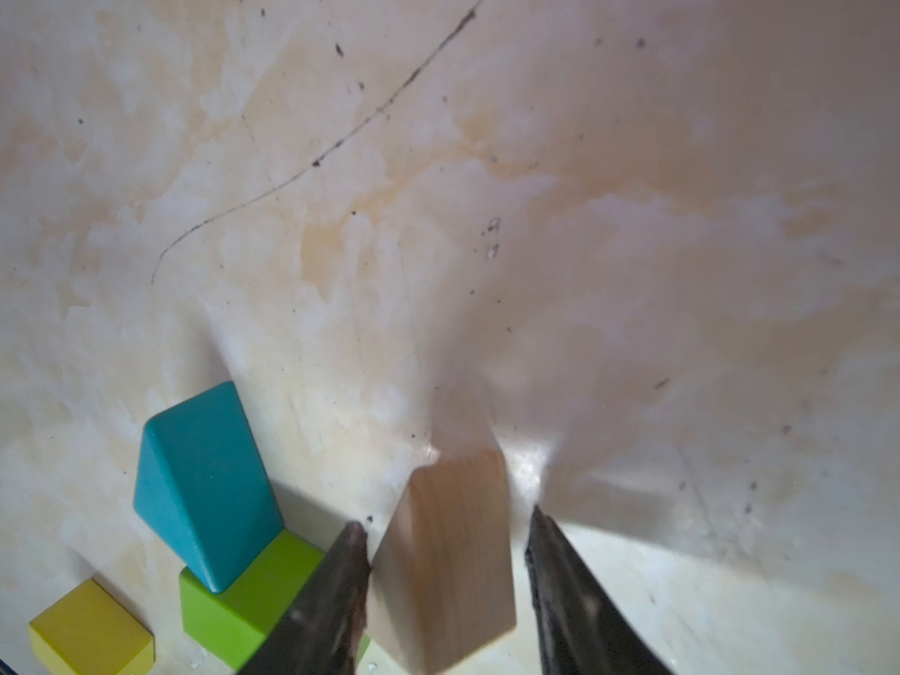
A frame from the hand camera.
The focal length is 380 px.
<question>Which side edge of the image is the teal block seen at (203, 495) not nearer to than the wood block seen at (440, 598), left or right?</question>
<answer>right</answer>
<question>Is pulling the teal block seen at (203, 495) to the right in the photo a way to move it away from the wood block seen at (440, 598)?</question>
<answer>no</answer>
